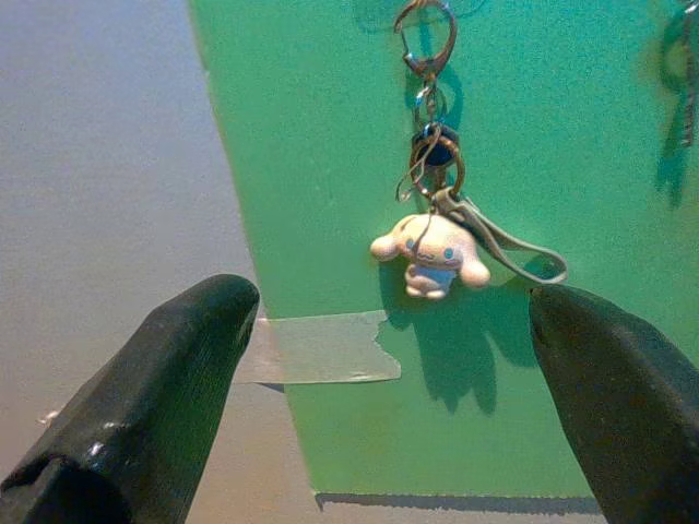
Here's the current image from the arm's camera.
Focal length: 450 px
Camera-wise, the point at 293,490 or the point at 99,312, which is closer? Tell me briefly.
That's the point at 99,312.

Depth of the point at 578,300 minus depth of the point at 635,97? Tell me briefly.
My estimate is -6.3 centimeters.

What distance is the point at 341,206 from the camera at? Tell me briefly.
Around 18.2 centimeters.

